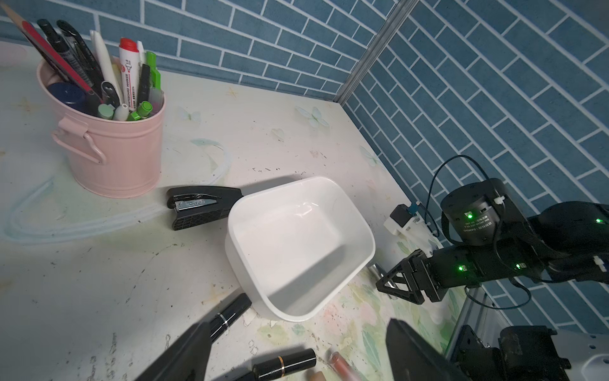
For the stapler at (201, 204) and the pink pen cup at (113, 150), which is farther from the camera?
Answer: The stapler.
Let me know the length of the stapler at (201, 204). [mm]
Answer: 92mm.
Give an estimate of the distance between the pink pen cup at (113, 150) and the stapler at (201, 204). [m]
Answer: 0.110m.
